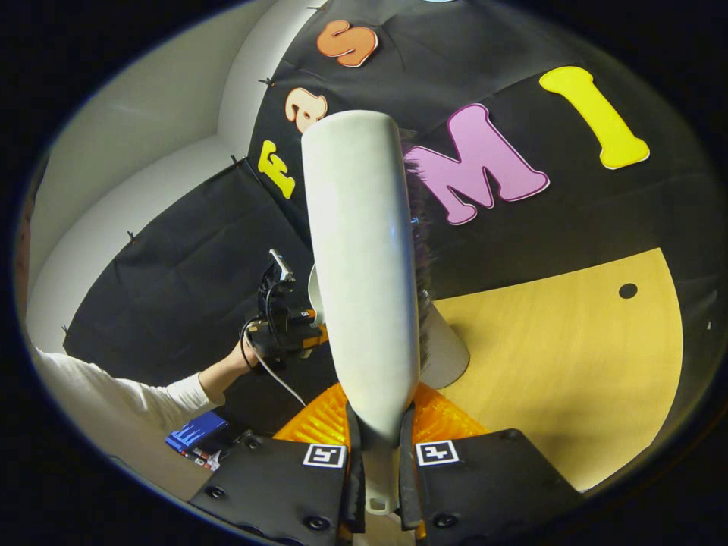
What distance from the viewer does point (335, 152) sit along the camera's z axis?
7.1 cm

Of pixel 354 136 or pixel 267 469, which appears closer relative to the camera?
pixel 267 469

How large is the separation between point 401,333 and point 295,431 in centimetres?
5.9

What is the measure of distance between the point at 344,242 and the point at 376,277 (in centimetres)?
1.5

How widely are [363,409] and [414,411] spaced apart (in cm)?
2.2

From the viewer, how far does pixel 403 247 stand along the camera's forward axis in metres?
0.08

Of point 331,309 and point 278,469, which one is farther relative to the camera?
point 331,309

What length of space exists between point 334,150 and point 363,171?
0.51 inches

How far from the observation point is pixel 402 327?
0.263 feet

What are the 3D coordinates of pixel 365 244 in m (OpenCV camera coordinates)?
(0.000, -0.010, 0.075)

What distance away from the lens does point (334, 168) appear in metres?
0.07

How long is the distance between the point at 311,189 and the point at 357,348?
62mm

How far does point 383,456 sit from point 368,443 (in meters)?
0.01

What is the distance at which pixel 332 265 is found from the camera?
78 millimetres

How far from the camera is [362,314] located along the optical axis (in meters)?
0.08

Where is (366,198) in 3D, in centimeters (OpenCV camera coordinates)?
(0.1, -2.6, 7.3)

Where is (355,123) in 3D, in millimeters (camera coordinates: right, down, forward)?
(-3, -57, 69)

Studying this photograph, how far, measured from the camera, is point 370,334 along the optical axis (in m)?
0.08

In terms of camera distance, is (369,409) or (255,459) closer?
(255,459)

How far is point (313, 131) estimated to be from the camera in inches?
2.84

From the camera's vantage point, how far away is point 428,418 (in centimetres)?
8.2
